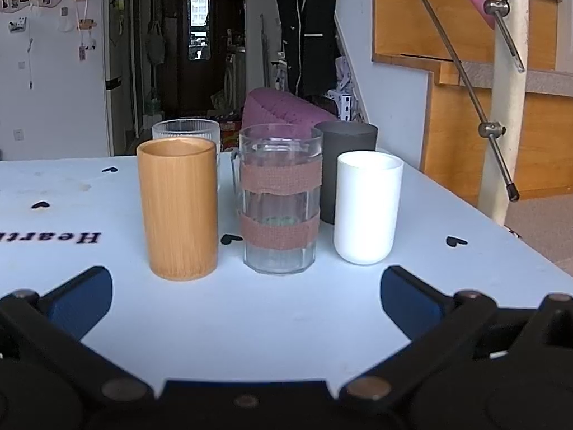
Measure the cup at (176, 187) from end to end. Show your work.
Real span ≈ 13.3 cm
Edges: (176, 137), (178, 280)
Span in the image = sqrt((178 - 176)^2 + (280 - 137)^2) = 143 px
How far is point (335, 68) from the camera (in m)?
1.125
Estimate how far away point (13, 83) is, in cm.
271.4
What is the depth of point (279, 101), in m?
1.321
